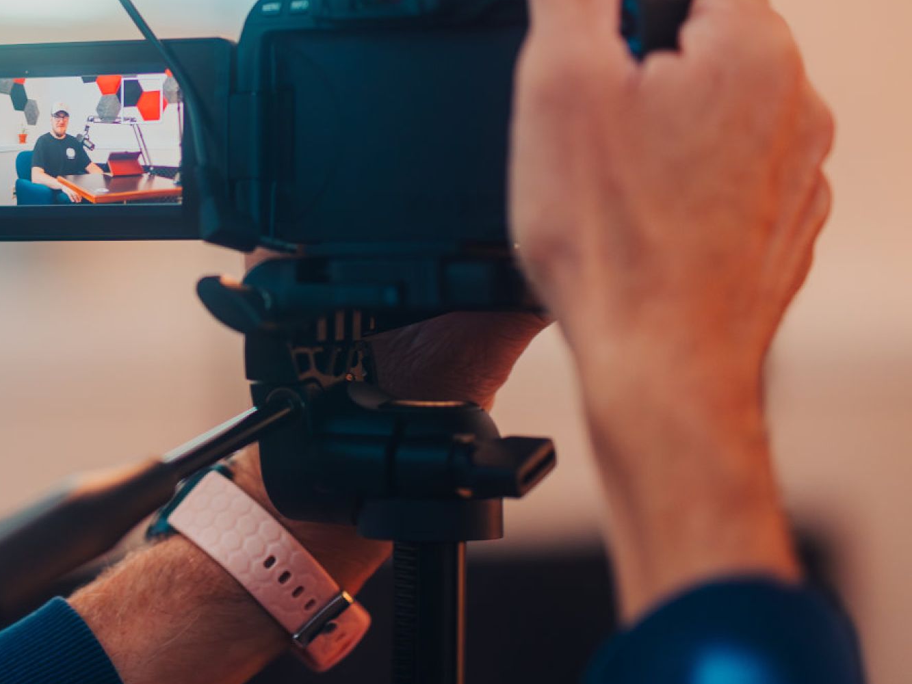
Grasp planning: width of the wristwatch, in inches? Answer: approximately 0.9 inches
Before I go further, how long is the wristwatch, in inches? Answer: approximately 2.9 inches
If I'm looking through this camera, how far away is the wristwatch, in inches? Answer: approximately 23.5 inches
